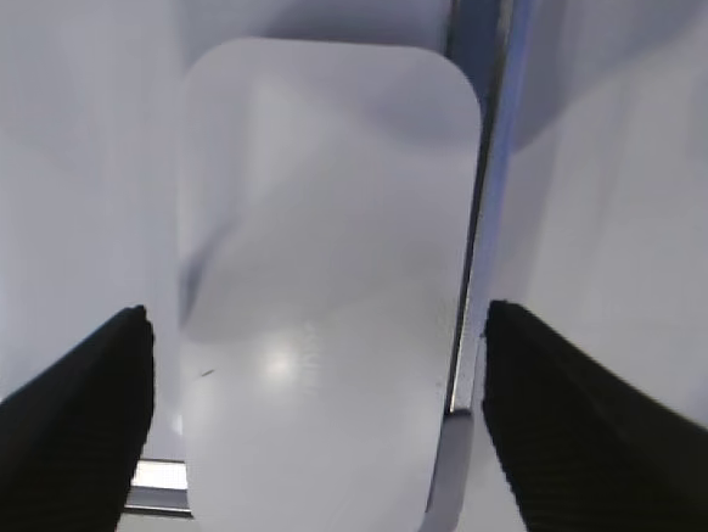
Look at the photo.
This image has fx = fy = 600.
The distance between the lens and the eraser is 0.129 m.
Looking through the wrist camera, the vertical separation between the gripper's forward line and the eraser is 0.008 m up.
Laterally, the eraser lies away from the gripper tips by 0.002 m right.
